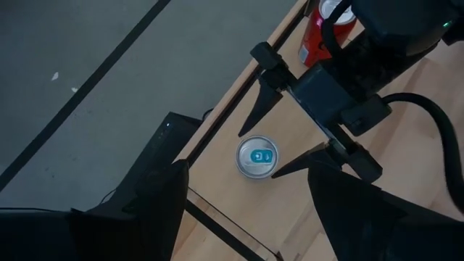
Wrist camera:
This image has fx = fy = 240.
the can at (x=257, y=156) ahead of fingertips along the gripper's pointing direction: 6 in
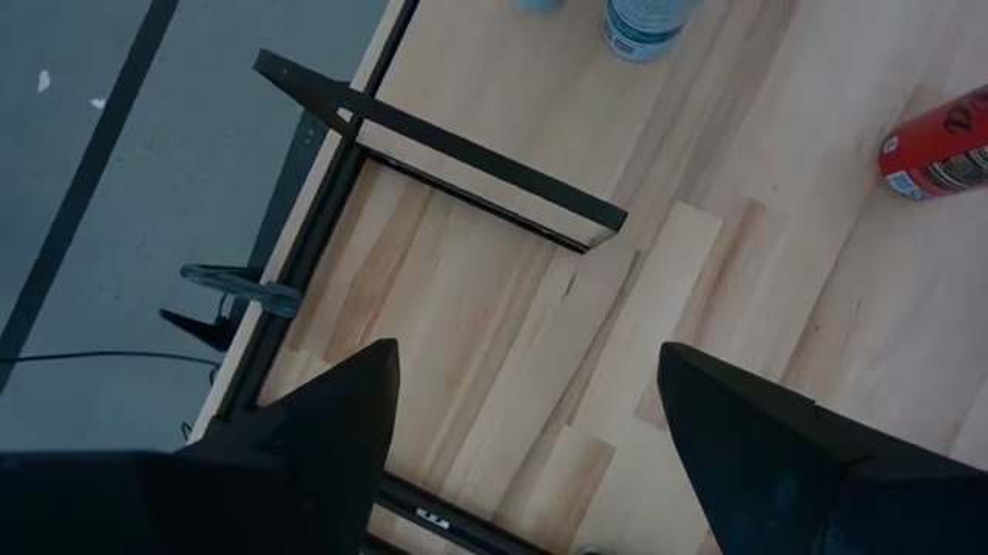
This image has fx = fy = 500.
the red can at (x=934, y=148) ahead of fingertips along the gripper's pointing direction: 10 in
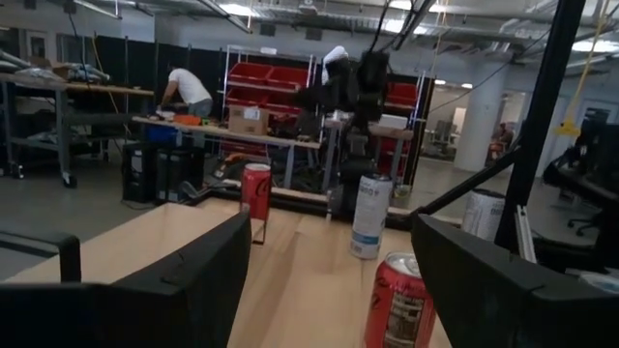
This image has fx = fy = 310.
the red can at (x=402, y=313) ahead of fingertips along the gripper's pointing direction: 5 in
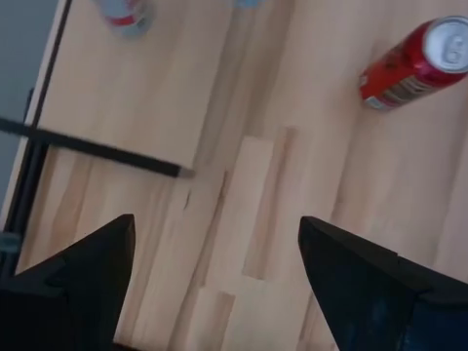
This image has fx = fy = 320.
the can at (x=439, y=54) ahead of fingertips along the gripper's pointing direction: 8 in
